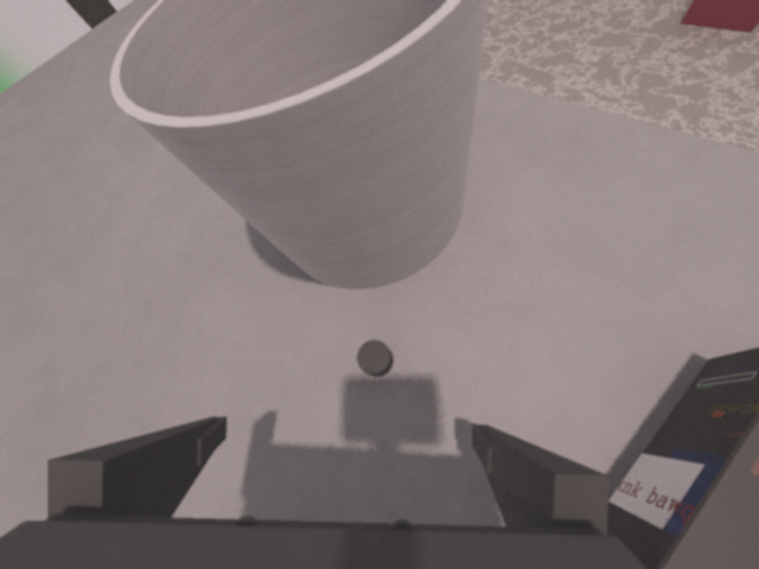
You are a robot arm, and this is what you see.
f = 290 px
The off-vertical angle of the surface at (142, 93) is 1°.
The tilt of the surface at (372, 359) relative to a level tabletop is 0°.
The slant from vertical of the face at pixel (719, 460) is 1°.
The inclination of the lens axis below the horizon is 62°.
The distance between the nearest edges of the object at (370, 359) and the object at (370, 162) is 39 mm.
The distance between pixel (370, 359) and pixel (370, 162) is 111 mm.
